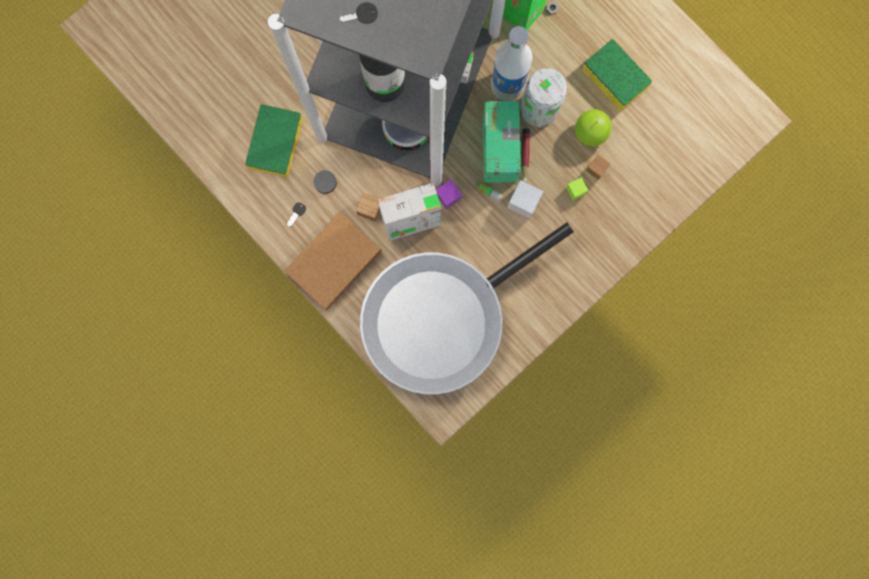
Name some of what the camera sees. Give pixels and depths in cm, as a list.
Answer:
- cube (448,194): 170.2 cm
- sponge (616,74): 172.8 cm

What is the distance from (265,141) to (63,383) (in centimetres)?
106.3

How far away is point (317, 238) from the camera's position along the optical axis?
5.552 feet

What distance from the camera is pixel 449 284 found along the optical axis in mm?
1712

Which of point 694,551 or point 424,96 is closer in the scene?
point 424,96

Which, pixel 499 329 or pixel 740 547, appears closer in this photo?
pixel 499 329

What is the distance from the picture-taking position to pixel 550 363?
2439 mm

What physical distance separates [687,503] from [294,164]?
1314 millimetres

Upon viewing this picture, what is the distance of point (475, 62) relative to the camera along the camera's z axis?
1759 millimetres

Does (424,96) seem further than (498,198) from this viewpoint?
No

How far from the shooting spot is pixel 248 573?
2.372 meters

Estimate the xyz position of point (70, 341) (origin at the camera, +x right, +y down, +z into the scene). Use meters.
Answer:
(-0.904, 0.129, 2.442)

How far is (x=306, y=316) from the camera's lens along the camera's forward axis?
245.2 cm

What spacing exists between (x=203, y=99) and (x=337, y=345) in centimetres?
85.4

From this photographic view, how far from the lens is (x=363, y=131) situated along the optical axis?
5.716ft

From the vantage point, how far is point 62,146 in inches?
98.63

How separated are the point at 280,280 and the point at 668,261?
0.975 meters

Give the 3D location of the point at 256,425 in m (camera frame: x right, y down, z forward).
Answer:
(-0.437, 0.335, 2.417)
